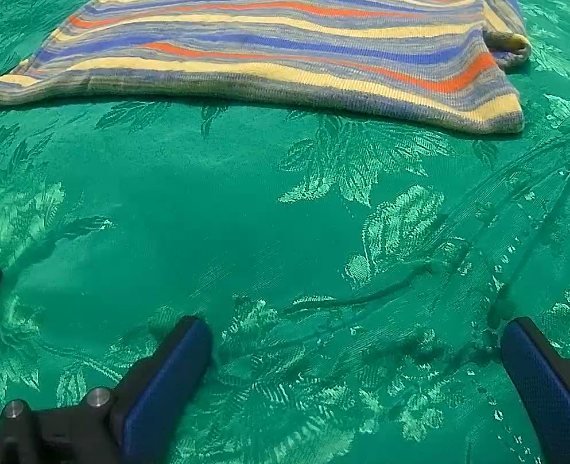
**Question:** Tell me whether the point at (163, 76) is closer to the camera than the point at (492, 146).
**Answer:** No.

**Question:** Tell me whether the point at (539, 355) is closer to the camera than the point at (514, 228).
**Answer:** Yes.

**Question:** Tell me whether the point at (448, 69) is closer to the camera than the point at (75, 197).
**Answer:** No.

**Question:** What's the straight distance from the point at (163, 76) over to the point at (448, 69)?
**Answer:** ~14.7 cm.

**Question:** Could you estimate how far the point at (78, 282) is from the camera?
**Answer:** ~10.8 cm.

